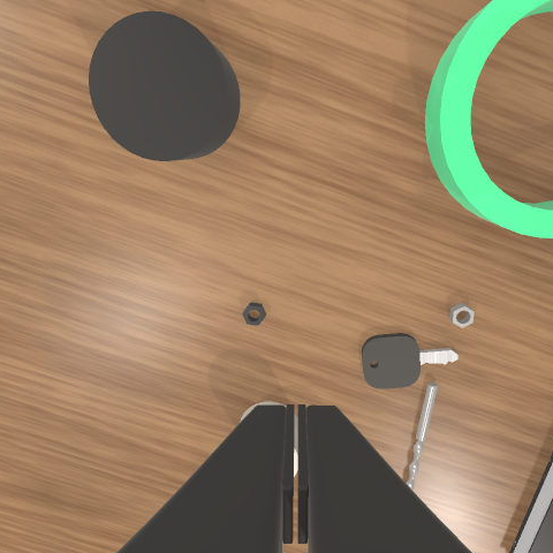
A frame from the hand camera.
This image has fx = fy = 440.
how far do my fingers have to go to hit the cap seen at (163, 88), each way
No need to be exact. 5 cm to the left, 8 cm up and 8 cm forward to reach the cap seen at (163, 88).
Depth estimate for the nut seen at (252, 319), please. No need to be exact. 21 cm or so.
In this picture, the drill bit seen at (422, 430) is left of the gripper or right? Right, judging by the image.
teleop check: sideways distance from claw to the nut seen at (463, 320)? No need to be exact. From here, 8 cm to the right.
